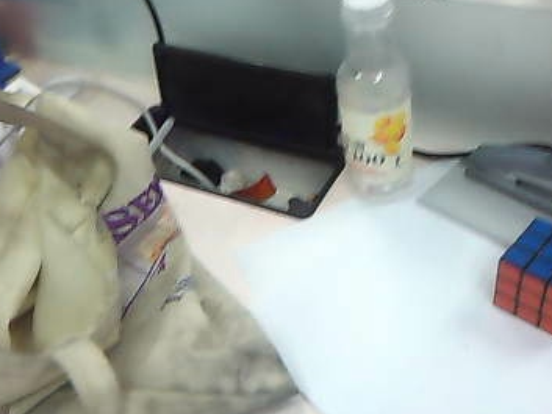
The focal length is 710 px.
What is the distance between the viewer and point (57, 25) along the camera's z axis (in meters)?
0.91

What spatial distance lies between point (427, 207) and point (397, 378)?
18.9cm

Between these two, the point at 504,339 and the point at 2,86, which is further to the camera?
the point at 2,86

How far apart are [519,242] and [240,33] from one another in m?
0.37

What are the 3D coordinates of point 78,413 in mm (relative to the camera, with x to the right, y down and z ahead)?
(-145, 152, 519)

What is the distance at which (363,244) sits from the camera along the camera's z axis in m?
0.65

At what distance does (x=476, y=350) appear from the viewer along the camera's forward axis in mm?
554

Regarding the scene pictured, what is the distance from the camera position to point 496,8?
23.67 inches

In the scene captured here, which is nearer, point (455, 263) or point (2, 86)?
point (455, 263)

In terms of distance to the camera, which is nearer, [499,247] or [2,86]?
[499,247]

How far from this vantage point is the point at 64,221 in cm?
46.1

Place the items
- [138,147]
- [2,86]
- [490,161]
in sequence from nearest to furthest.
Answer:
[138,147]
[490,161]
[2,86]

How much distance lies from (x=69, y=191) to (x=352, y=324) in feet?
0.84

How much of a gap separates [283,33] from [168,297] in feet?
1.03

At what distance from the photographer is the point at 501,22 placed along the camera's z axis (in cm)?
60.7

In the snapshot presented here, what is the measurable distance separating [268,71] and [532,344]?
0.37 m

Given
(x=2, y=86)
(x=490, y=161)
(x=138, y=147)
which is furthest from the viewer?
(x=2, y=86)

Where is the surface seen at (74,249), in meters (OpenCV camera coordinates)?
(-0.131, 0.027, 0.458)

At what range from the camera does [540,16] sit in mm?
586

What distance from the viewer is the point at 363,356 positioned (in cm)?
56.4

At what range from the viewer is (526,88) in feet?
2.10

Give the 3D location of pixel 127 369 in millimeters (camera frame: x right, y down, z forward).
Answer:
(-111, 122, 530)

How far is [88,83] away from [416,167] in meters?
0.45
